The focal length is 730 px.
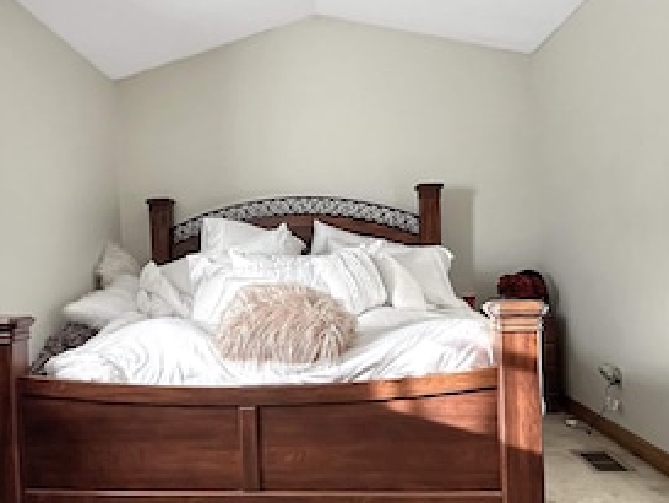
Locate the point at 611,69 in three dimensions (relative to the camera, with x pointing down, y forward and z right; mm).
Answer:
(-868, 3691, 1326)

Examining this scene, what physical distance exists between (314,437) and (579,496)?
1.17 meters

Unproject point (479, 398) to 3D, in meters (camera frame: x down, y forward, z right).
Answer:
(0.50, 2.47, 0.48)

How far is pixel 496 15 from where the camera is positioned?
4.33m

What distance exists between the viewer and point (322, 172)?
15.7 feet

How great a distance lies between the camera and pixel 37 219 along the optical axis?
11.4 feet

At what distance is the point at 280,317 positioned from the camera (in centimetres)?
265

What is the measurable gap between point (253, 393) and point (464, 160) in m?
2.85

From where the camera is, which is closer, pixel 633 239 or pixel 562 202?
pixel 633 239

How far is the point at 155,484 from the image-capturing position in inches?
99.1

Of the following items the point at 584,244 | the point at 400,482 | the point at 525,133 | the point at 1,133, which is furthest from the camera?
the point at 525,133

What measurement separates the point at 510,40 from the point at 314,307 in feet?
9.05

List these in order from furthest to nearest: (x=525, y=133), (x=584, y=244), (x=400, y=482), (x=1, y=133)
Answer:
1. (x=525, y=133)
2. (x=584, y=244)
3. (x=1, y=133)
4. (x=400, y=482)

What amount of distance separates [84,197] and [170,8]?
1.14 meters

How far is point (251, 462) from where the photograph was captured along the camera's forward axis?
250 cm

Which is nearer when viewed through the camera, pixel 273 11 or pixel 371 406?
pixel 371 406

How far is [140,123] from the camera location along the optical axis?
4.77 metres

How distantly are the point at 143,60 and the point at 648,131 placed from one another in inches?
114

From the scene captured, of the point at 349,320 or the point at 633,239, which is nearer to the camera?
the point at 349,320

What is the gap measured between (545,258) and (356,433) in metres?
2.71

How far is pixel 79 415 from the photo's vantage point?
8.30 feet

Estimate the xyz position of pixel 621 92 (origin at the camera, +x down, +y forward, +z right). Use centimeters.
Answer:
(-74, 359, 134)

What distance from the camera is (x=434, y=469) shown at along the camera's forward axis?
247 centimetres
